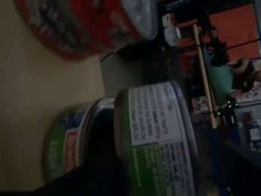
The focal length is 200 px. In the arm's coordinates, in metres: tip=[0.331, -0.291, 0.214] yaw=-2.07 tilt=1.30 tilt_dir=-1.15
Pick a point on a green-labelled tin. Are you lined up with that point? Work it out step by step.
Green-labelled tin: at (156, 151)
Where the gripper would land if lowered straight down: (64, 162)
Error right in the picture ≈ -0.026 m (measured parallel to the ground, though from here the point appears right of the landing spot)
Error up in the picture ≈ -0.011 m (measured parallel to the ground, though from here the point appears above the landing spot)
Picture right, in the arm's axes = (cos(yaw), sin(yaw)) = (cos(-2.07), sin(-2.07)) = (-0.479, -0.878)
Picture up, in the arm's axes = (-sin(yaw), cos(yaw)) = (0.878, -0.479)
Move = error right × picture right + error up × picture up = -0.026 × (-0.479, -0.878) + (-0.011) × (0.878, -0.479) = (0.003, 0.028) m
Goal = tip + move = (0.331, -0.291) + (0.003, 0.028) = (0.334, -0.263) m
Length of the move = √(0.003² + 0.028²) = 0.028 m
Lined up (within 0.02 m)? 0.028 ≥ 0.02, so no
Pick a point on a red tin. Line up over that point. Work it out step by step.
Red tin: at (88, 25)
Where the gripper would land if lowered straight down: (64, 162)
Error right in the picture ≈ -0.042 m (measured parallel to the ground, though from here the point appears right of the landing spot)
Error up in the picture ≈ 0.071 m
Picture right, in the arm's axes = (cos(yaw), sin(yaw)) = (cos(-2.07), sin(-2.07)) = (-0.479, -0.878)
Picture up, in the arm's axes = (-sin(yaw), cos(yaw)) = (0.878, -0.479)
Move = error right × picture right + error up × picture up = -0.042 × (-0.479, -0.878) + 0.071 × (0.878, -0.479) = (0.082, 0.003) m
Goal = tip + move = (0.331, -0.291) + (0.082, 0.003) = (0.413, -0.288) m
Length of the move = √(0.082² + 0.003²) = 0.082 m
Already lined up (within 0.02 m)? 0.082 ≥ 0.02, so no
